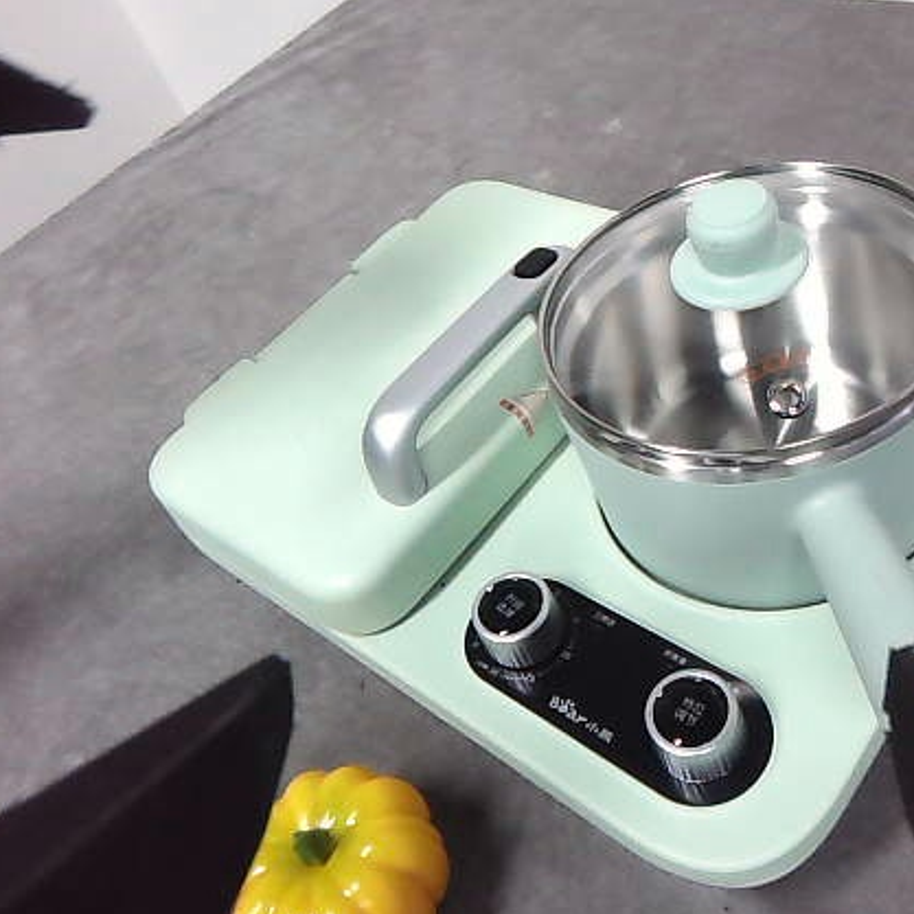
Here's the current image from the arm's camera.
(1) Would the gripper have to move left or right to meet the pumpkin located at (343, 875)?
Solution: Left
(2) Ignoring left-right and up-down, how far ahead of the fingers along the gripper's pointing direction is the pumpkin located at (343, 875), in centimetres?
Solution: 17.3 cm
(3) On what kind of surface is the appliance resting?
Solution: The appliance is resting on a flat, mottled grey surface.
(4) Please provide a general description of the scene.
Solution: A pale green kitchen appliance combines a hinged cooking compartment, which has a silver handle, with a round pot that has a long handle. Two control knobs are set into a black panel at its front. A glossy, ribbed yellow object with a green stem lies nearby, and dark gripper parts are visible at the edges of the view.
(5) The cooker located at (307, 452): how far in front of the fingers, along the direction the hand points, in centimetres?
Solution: 31.2 cm
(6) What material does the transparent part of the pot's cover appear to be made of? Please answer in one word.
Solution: Glass
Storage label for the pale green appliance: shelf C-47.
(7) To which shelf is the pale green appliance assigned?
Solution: Shelf C-47
